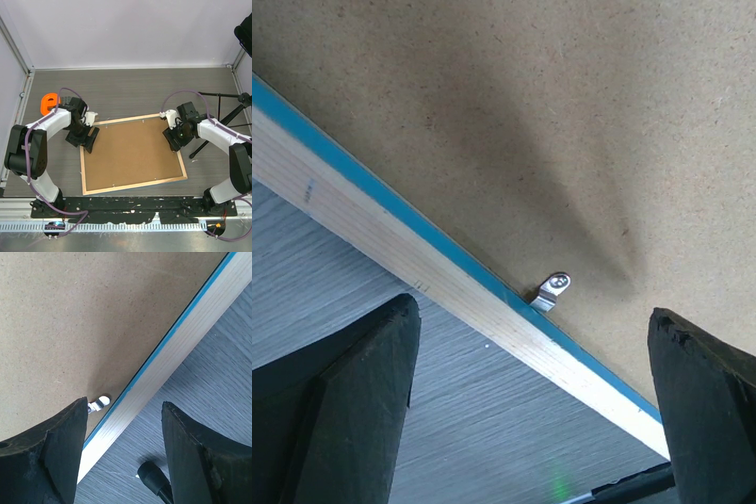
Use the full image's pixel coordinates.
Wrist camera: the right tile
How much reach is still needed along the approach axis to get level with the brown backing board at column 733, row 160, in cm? 2.7 centimeters
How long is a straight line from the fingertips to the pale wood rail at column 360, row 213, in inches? 2.4 inches
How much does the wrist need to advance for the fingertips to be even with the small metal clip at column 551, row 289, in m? 0.013 meters
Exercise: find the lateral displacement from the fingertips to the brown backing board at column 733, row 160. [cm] right by 5.9 centimeters
